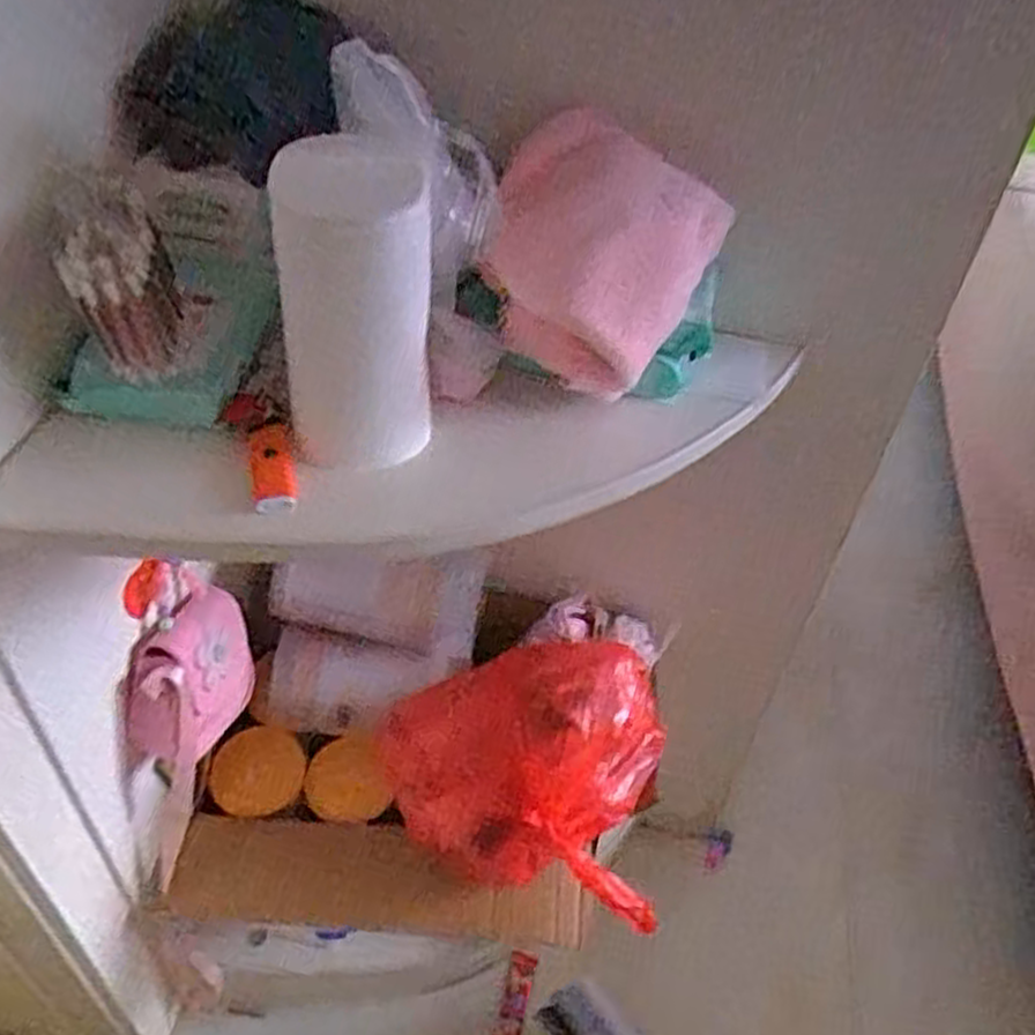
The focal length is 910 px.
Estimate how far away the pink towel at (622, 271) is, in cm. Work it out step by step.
Endpoints: (653, 149), (526, 357)
Actual size ≈ 16.1 cm
Size in pixels = √((653 − 526)² + (357 − 149)²) = 244 px
Distance from the camera = focal length × actual size / size in pixels = 910 × 16.1 / 244 = 60.0 cm
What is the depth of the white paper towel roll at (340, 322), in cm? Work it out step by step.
Endpoints: (346, 133), (360, 470)
Actual size ≈ 19.8 cm
Size in pixels = √((360 − 346)² + (470 − 133)²) = 337 px
Distance from the camera = focal length × actual size / size in pixels = 910 × 19.8 / 337 = 53.5 cm
